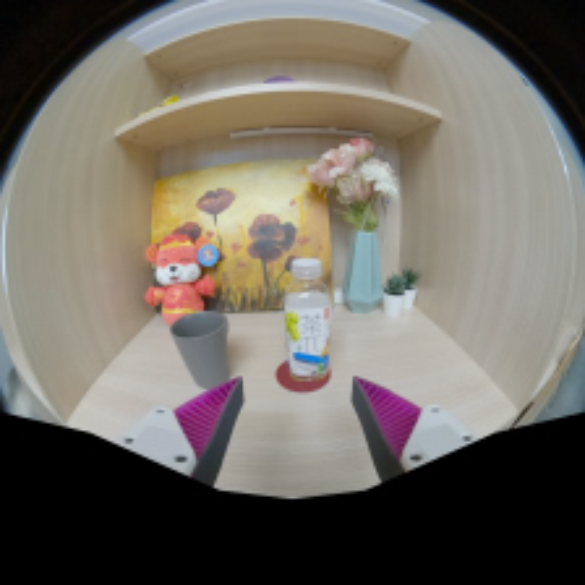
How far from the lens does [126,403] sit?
0.257m

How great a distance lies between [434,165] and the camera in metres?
0.395

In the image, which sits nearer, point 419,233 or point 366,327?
point 366,327

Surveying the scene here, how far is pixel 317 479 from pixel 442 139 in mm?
633

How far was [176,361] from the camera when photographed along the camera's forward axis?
1.258ft

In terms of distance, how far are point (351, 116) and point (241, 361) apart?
0.595 m

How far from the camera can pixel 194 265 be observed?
491 mm

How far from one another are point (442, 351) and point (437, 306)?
0.137 meters

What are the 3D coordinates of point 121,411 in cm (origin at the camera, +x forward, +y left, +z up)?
(23.8, 27.0, -18.8)

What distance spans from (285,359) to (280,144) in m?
0.553

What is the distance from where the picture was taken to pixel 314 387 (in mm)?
321

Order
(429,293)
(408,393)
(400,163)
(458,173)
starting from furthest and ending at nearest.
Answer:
(400,163) > (429,293) > (458,173) > (408,393)

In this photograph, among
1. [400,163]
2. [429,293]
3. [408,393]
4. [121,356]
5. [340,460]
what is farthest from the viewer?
[400,163]

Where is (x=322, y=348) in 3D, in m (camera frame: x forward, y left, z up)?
(0.315, -0.041, -0.081)

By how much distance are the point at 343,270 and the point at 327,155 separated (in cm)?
34.0

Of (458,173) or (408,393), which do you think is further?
(458,173)

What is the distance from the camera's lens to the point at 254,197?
21.39 inches

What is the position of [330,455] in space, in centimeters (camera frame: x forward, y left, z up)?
(20.7, -4.2, -18.6)

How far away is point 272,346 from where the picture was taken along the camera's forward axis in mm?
443

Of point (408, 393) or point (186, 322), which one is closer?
point (408, 393)

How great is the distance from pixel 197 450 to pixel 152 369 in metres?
0.370

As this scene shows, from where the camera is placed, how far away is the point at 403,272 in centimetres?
55.3

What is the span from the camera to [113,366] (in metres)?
0.341
